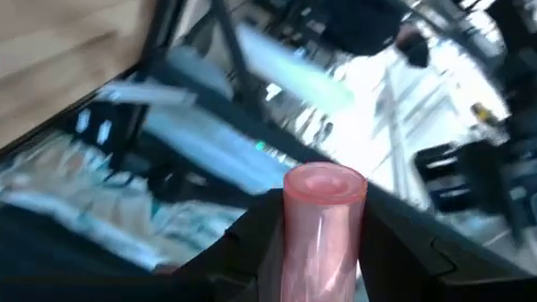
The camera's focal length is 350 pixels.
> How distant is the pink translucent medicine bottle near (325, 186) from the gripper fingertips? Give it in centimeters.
Roughly 1.6 cm.
